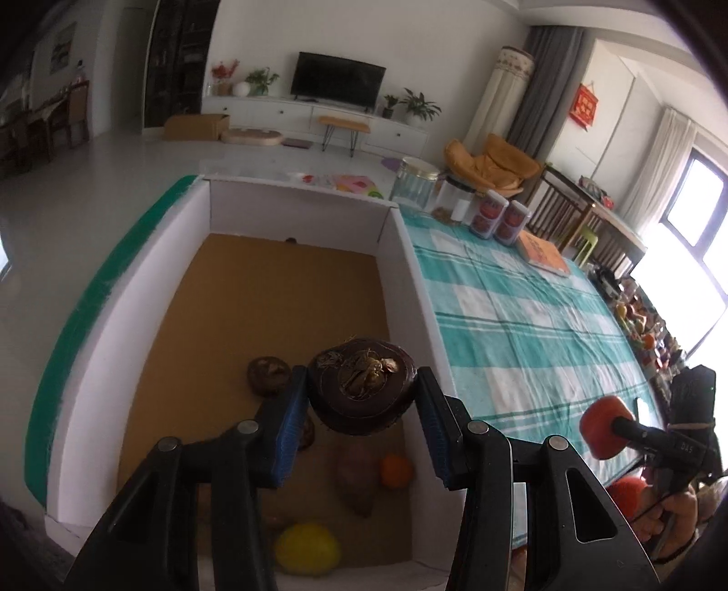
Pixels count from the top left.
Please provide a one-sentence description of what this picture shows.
A black gripper holds a dark brown object above an open white-walled box containing several items, beside a table with a green and white checked cloth in a living room.
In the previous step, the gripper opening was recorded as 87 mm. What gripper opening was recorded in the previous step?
The recorded gripper opening was 87 mm.
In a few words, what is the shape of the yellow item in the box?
Oval, like a lemon
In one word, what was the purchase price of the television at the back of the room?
Unknown
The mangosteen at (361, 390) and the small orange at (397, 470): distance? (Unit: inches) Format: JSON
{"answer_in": 6.8}
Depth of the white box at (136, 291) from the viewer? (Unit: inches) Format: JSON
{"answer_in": 8.0}
